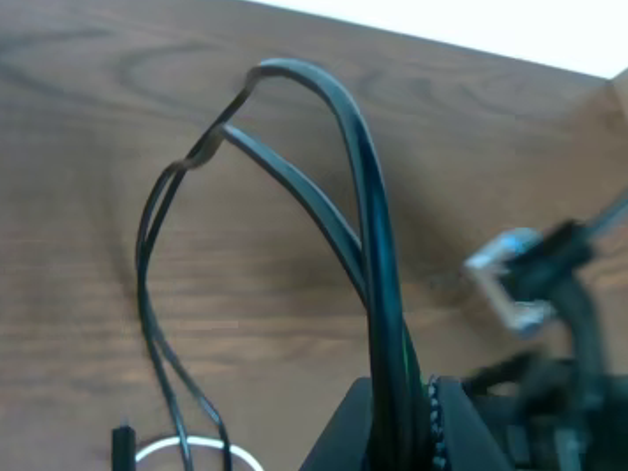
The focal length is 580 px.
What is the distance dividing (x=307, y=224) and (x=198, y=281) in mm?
111

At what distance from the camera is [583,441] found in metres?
0.208

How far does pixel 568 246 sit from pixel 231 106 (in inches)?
13.28

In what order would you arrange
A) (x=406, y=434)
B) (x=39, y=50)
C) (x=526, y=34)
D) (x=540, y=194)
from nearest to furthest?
(x=406, y=434) < (x=39, y=50) < (x=540, y=194) < (x=526, y=34)

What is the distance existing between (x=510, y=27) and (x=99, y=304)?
59.6 centimetres

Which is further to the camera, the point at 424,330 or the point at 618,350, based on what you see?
the point at 618,350

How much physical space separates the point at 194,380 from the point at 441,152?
0.364 metres

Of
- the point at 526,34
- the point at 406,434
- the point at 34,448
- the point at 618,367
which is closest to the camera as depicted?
the point at 406,434

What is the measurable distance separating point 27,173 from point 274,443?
25.4 centimetres

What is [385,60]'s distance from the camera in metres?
0.643

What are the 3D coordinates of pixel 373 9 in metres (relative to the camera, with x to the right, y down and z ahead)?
(0.067, -0.254, 0.631)

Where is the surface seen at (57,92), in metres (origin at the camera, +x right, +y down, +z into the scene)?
(-0.187, -0.107, 0.453)

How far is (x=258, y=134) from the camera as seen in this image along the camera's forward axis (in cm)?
52.2

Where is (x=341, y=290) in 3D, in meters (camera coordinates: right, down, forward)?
(0.026, 0.047, 0.502)

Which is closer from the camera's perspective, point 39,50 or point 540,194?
point 39,50

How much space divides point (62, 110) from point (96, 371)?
192mm

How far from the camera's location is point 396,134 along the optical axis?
0.608 meters

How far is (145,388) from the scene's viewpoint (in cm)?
40.3

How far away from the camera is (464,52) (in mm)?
728

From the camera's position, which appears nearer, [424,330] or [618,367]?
[424,330]

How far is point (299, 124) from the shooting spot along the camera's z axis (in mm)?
549

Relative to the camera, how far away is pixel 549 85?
31.74 inches

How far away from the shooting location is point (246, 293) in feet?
1.511
